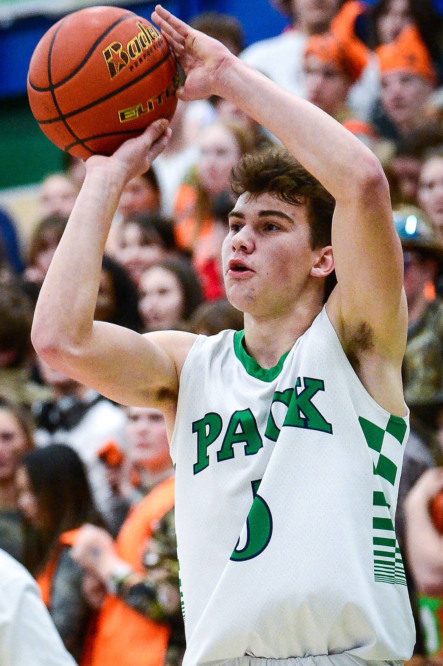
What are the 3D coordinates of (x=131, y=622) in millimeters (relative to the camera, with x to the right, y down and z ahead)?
(-411, 1320, 9573)

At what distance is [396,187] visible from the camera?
44.2ft

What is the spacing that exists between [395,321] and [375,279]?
0.17 metres

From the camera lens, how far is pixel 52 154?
24.7 m

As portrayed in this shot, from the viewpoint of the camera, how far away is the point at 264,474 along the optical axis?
5736 mm

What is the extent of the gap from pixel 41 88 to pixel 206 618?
5.92ft

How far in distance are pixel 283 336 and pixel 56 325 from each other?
76 cm

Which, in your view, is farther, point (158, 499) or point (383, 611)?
point (158, 499)

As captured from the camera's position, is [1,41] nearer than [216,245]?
No

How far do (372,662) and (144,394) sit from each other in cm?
113

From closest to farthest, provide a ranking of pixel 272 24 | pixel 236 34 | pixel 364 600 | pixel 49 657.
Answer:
1. pixel 364 600
2. pixel 49 657
3. pixel 236 34
4. pixel 272 24

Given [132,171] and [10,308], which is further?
[10,308]

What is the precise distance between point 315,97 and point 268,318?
9.45 metres

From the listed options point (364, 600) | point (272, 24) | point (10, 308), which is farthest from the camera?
point (272, 24)

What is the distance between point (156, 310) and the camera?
13150mm

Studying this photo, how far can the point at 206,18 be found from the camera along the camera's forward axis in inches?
715

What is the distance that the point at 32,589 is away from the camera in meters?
7.58

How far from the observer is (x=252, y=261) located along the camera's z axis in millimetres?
6013

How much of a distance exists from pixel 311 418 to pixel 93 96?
4.12 feet

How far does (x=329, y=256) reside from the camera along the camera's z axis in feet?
20.5

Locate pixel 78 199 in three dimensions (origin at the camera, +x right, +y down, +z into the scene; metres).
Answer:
(-0.41, -0.39, 6.07)

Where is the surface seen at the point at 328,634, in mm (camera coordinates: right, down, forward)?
(282, 796, 5523)

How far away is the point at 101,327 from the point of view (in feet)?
19.9
